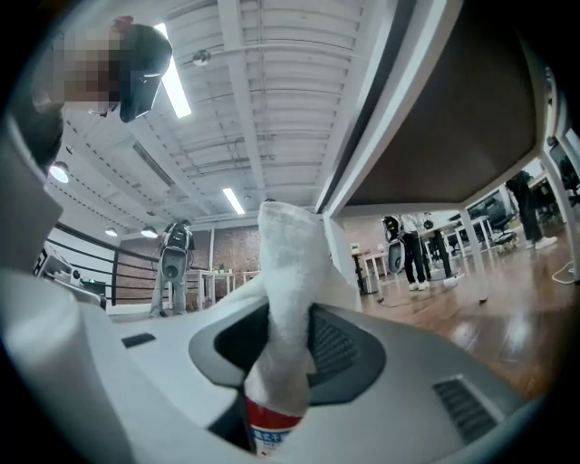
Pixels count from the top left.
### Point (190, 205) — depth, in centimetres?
373.6 centimetres

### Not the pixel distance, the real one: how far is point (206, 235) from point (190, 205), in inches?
44.7 inches

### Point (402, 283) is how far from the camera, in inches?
80.9 inches

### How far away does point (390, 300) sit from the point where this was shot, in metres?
1.341 metres

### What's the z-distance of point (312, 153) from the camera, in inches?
108.6 inches

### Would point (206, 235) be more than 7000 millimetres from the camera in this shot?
no

